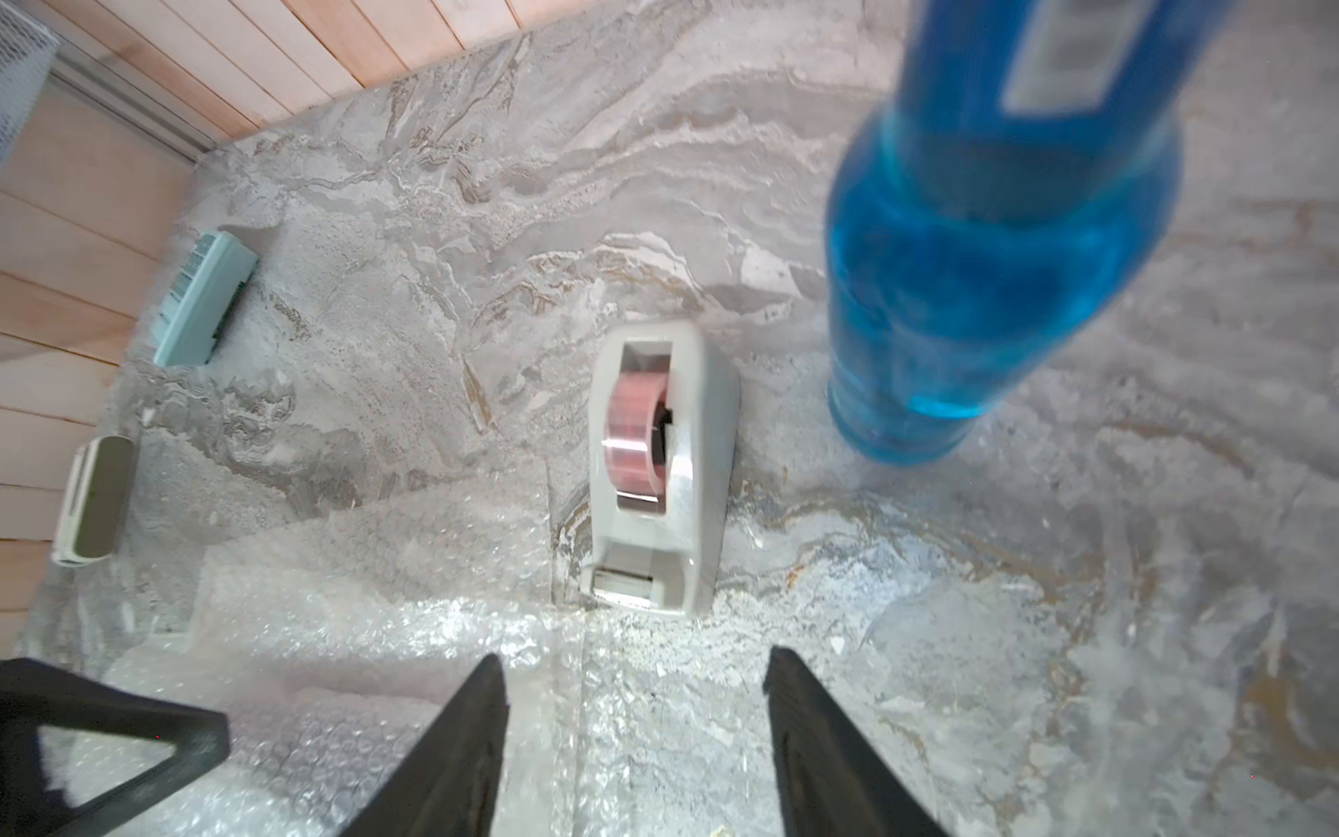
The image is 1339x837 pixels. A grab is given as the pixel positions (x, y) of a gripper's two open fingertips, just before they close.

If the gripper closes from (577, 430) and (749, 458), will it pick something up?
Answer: Yes

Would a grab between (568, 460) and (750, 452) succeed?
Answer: Yes

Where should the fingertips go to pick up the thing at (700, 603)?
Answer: [[576, 455], [738, 478]]

